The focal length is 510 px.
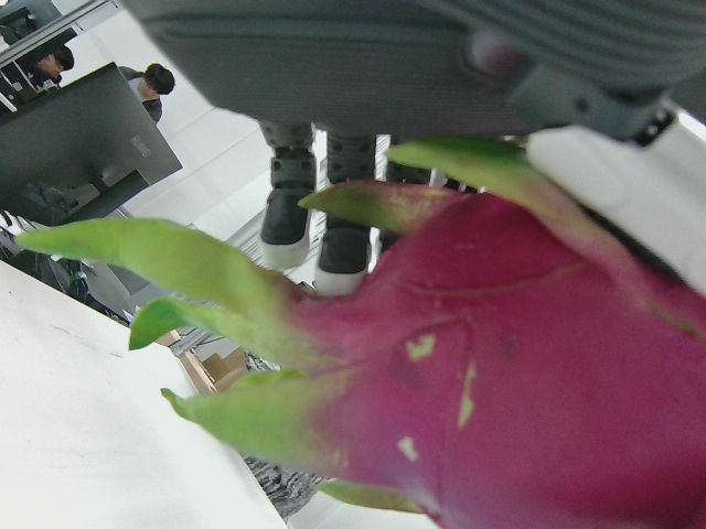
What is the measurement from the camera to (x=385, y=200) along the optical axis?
12.2cm

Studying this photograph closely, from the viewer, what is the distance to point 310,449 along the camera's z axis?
112 millimetres

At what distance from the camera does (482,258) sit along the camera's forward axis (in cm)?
9.8

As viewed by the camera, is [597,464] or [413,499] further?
[413,499]

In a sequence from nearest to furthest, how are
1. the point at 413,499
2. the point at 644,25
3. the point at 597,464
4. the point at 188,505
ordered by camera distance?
the point at 644,25
the point at 597,464
the point at 413,499
the point at 188,505

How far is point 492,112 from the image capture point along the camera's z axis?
0.089 metres

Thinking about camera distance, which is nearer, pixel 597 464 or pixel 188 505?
pixel 597 464

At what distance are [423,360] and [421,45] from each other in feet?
0.182

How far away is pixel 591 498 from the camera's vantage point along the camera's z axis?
0.274ft

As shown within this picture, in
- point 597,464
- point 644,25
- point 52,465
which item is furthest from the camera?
point 52,465

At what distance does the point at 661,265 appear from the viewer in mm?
82

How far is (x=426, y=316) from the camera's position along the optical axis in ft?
0.328

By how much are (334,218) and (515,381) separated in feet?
0.220

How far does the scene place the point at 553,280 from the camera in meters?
0.091

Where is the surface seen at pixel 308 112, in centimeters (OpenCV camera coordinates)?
(-0.9, -2.8, 9.4)

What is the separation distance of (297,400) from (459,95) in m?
0.072

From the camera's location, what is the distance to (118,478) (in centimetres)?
54.4

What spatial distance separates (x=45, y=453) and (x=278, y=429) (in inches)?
17.81

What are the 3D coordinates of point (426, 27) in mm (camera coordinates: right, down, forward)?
(10, -34, 73)

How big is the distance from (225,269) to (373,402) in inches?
2.23

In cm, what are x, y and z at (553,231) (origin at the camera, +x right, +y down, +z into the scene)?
(3.5, -0.5, 8.9)
